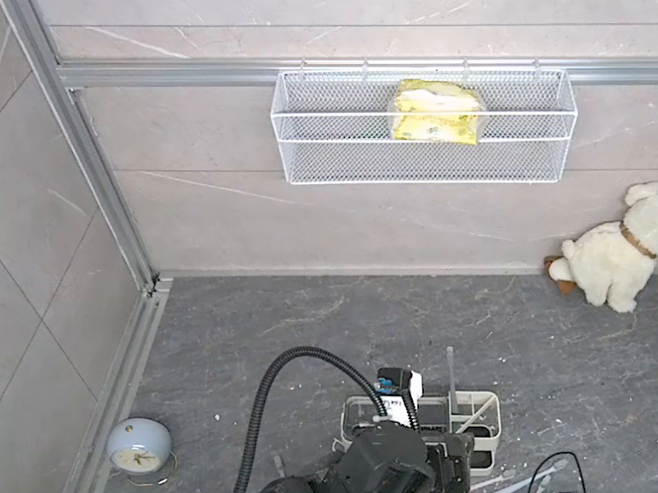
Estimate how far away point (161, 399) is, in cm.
105.1
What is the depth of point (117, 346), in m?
1.188
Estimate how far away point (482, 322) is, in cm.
115.7
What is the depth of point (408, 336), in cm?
114.0
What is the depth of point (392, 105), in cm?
89.2
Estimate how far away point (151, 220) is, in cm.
116.3
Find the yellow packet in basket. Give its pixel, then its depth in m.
(428, 108), 0.891 m
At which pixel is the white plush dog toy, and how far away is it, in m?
(613, 262), 1.113 m
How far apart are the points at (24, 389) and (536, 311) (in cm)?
84.0
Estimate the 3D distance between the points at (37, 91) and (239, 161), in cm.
30.6
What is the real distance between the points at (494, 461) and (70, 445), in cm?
70.5
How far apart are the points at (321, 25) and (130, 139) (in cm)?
39.3
